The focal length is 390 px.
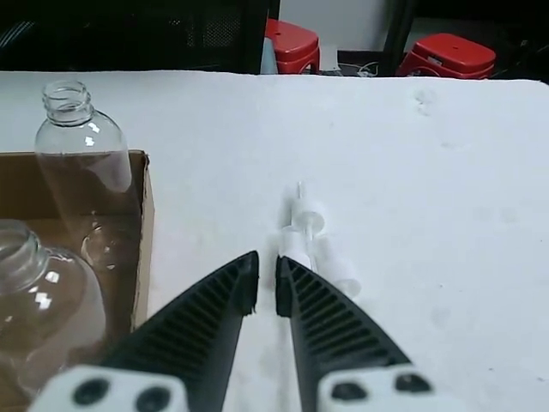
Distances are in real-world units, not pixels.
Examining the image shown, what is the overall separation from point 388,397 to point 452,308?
20.2cm

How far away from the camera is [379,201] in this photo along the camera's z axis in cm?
32.4

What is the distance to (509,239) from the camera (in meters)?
0.309

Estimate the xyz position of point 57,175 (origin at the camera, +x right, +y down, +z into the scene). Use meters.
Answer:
(-0.112, -0.016, 0.194)

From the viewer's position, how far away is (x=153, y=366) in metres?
0.081

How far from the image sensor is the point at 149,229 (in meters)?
0.252

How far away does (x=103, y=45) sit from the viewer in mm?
590

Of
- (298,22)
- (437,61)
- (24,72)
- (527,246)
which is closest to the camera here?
(527,246)

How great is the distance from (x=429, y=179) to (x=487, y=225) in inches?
2.49

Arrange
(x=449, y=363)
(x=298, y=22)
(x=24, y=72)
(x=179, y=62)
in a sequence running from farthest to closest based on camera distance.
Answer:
(x=298, y=22), (x=179, y=62), (x=24, y=72), (x=449, y=363)

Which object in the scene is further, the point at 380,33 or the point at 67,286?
the point at 380,33

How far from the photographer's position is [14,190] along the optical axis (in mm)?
252

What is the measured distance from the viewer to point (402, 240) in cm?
29.4

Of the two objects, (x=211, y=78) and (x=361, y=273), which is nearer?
(x=361, y=273)

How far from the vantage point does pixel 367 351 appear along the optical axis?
91mm

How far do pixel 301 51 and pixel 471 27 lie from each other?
4.306ft

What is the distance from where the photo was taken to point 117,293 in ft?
0.775

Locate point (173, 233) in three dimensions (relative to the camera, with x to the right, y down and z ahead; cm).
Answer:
(-7.7, 1.9, 27.5)

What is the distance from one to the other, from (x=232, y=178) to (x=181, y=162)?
0.048m

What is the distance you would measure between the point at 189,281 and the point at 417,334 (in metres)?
0.146

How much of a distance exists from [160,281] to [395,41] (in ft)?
7.441

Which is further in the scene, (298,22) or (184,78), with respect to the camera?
(298,22)

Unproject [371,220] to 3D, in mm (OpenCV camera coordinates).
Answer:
(71, 11, 306)
